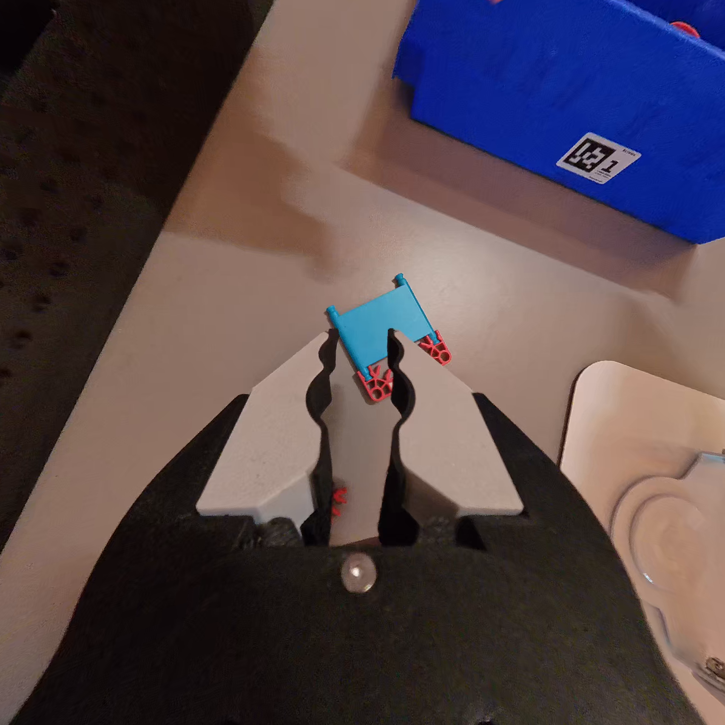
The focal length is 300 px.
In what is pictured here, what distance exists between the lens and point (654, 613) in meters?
0.21

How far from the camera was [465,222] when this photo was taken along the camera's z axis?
0.750ft

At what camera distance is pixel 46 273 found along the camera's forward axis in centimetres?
16.6

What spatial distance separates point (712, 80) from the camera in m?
0.15

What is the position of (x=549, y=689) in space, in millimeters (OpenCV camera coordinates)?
(24, 42, 39)

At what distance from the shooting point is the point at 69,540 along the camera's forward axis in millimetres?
168

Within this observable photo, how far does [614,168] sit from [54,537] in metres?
0.42

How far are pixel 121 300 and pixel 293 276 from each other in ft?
0.34

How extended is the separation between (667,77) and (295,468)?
0.26 m

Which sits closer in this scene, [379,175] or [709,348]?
[379,175]

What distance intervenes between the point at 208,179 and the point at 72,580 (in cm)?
25.2

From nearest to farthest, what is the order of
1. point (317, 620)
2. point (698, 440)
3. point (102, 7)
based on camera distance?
point (317, 620) < point (102, 7) < point (698, 440)

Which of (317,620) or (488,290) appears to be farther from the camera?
(488,290)

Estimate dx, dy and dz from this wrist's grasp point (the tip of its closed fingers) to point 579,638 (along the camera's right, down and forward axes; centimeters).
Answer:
(3.0, 5.4, -11.0)

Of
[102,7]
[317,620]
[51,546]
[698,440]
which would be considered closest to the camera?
[317,620]

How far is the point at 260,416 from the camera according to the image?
0.09 meters

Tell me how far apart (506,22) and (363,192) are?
0.11 meters

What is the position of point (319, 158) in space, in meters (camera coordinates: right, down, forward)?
(-0.031, -0.146, 0.218)

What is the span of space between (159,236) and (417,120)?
0.20 meters

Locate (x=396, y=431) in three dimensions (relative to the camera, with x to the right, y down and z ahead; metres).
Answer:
(0.009, 0.018, 0.081)

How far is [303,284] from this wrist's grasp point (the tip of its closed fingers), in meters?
0.08

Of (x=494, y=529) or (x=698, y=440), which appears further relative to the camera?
(x=698, y=440)

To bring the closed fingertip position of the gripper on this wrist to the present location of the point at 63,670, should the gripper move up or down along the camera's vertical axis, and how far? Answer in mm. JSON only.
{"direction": "down", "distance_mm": 58}

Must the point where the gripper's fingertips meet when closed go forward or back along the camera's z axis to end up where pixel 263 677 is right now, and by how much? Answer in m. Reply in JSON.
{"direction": "back", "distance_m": 0.113}

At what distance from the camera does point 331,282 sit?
0.21m

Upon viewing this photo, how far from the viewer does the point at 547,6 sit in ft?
0.48

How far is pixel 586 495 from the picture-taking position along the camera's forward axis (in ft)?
0.69
